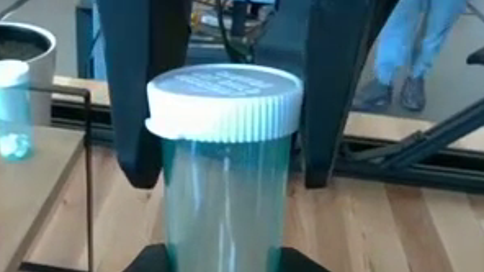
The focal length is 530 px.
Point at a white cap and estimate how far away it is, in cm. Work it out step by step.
Location: (219, 104)
Opposite edges: (149, 103), (300, 103)
Size in pixels = 300 - 149 = 151 px
Real size ≈ 2.5 cm
Depth = focal length * real size / size in pixels = 530 * 2.5 / 151 = 8.8 cm
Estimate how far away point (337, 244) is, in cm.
53.1
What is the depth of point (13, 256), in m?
0.281
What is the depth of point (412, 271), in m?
0.505
